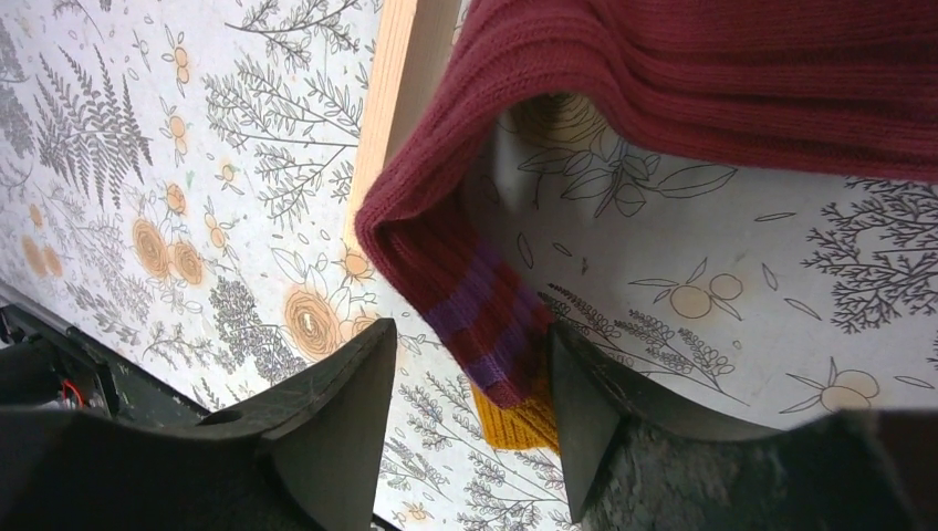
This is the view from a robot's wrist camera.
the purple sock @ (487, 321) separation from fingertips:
1.3 cm
